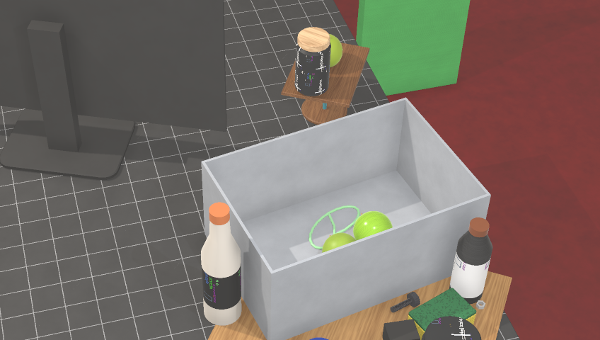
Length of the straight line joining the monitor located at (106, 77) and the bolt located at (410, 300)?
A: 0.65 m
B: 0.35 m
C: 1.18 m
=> A
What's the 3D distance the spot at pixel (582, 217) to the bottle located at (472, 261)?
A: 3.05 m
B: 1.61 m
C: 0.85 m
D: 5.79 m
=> B
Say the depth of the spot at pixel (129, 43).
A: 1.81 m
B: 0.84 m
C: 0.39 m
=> A
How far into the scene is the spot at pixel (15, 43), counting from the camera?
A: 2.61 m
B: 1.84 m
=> B
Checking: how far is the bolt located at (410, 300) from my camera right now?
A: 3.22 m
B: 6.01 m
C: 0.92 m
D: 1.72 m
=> D
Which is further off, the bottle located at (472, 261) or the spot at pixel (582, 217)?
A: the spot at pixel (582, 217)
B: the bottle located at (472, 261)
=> A
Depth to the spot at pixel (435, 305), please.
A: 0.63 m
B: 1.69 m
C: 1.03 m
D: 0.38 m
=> B
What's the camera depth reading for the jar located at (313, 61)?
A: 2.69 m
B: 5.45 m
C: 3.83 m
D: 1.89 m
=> D
